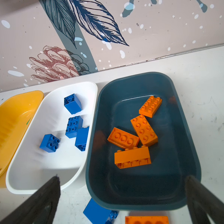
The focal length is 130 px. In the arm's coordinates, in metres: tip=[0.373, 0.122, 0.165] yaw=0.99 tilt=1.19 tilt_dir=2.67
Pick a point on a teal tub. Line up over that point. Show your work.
Teal tub: pixel (138, 184)
Where the gripper would land: (146, 204)
Offset right in the image ~ -0.011 m
Offset up in the image ~ 0.029 m
Image right, in the arm's axes = (cos(yaw), sin(yaw)) = (cos(0.99), sin(0.99)) = (0.549, 0.836)
Image up, in the arm's axes = (-sin(yaw), cos(yaw)) = (-0.836, 0.549)
Move = offset right * image right + offset up * image up = -0.011 * (0.549, 0.836) + 0.029 * (-0.836, 0.549) = (-0.030, 0.007) m
Goal = tip + move = (0.373, 0.122) + (-0.030, 0.007) = (0.343, 0.129) m
Length of the move = sqrt((-0.030)**2 + 0.007**2) = 0.031 m
Already lined up (within 0.02 m)? 0.031 >= 0.02, so no
